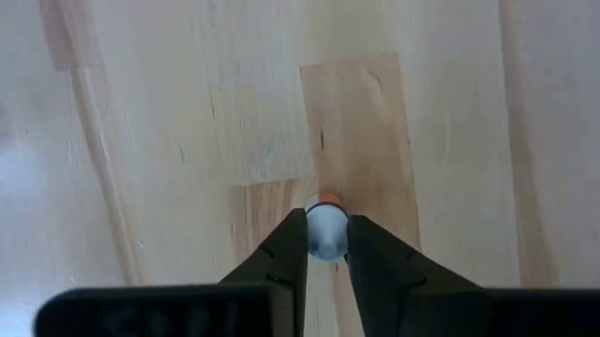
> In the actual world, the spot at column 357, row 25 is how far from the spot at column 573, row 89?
0.098 metres
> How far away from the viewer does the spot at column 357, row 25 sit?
0.132 metres
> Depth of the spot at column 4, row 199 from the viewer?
0.146 metres
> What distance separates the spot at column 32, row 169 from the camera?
0.144 metres
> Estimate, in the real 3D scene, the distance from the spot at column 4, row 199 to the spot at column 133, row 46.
0.099 metres
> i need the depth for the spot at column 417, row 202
0.139 metres
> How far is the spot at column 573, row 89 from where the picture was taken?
0.131 metres
